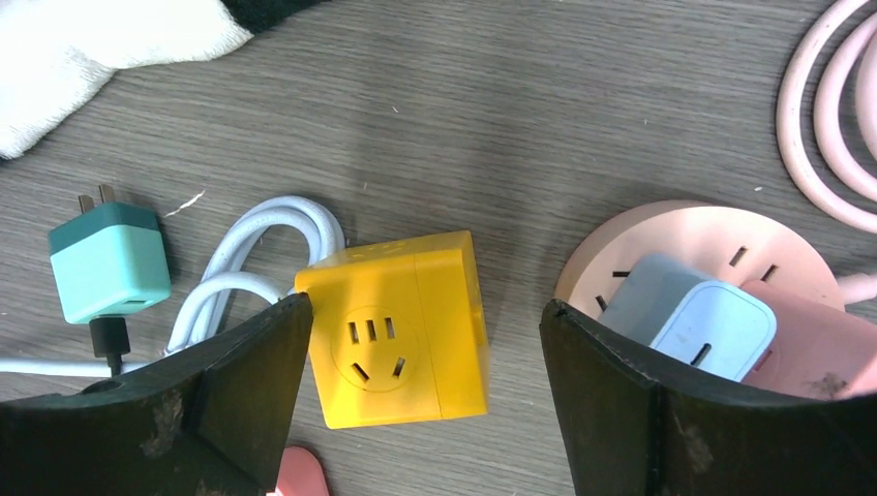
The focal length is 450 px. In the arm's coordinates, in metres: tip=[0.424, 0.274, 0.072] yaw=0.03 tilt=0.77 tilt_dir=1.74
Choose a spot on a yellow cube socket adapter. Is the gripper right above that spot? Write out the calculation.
Yellow cube socket adapter: at (400, 357)
Where the gripper would land: (424, 307)
Error right in the image ≈ -0.008 m
Error up in the image ≈ -0.017 m
Image right, in the arm's axes = (cos(yaw), sin(yaw)) = (cos(0.03), sin(0.03)) = (1.000, 0.030)
Image up, in the arm's axes = (-sin(yaw), cos(yaw)) = (-0.030, 1.000)
Move = error right × image right + error up × image up = -0.008 × (1.000, 0.030) + (-0.017) × (-0.030, 1.000) = (-0.007, -0.017) m
New position = tip + move = (0.424, 0.274) + (-0.007, -0.017) = (0.417, 0.257) m
Length of the move = √((-0.007)² + (-0.017)²) = 0.018 m
Lined up (within 0.02 m)? 0.018 < 0.02, so yes
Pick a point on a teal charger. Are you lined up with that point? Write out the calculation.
Teal charger: at (108, 258)
Where the gripper would land: (424, 307)
Error right in the image ≈ -0.140 m
Error up in the image ≈ 0.011 m
Image right, in the arm's axes = (cos(yaw), sin(yaw)) = (cos(0.03), sin(0.03)) = (1.000, 0.030)
Image up, in the arm's axes = (-sin(yaw), cos(yaw)) = (-0.030, 1.000)
Move = error right × image right + error up × image up = -0.140 × (1.000, 0.030) + 0.011 × (-0.030, 1.000) = (-0.140, 0.007) m
New position = tip + move = (0.424, 0.274) + (-0.140, 0.007) = (0.284, 0.281) m
Length of the move = √((-0.140)² + 0.007²) = 0.140 m
Lined up (within 0.02 m)? 0.140 ≥ 0.02, so no
